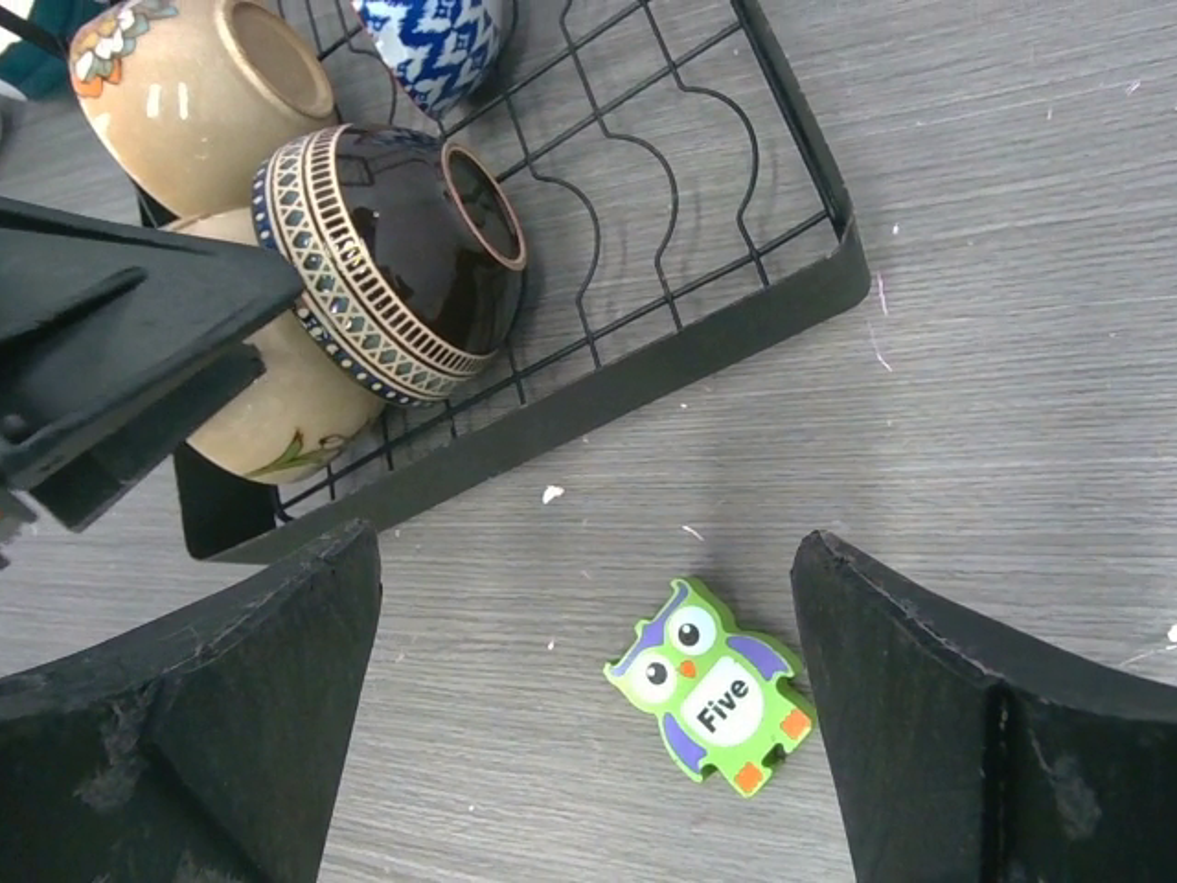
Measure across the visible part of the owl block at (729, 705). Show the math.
True size: about 6.6 cm
Endpoints: (638, 633), (787, 752)
Apparent size = sqrt((787 - 638)^2 + (752 - 633)^2) = 191 px
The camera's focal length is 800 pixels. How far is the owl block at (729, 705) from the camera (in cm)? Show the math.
Distance = focal length * true size / apparent size = 800 * 6.6 / 191 = 27.6 cm
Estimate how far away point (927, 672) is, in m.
0.090
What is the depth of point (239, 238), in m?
0.290
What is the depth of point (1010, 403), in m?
0.270
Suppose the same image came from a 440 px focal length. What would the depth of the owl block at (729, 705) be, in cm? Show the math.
Distance = focal length * true size / apparent size = 440 * 6.6 / 191 = 15.2 cm
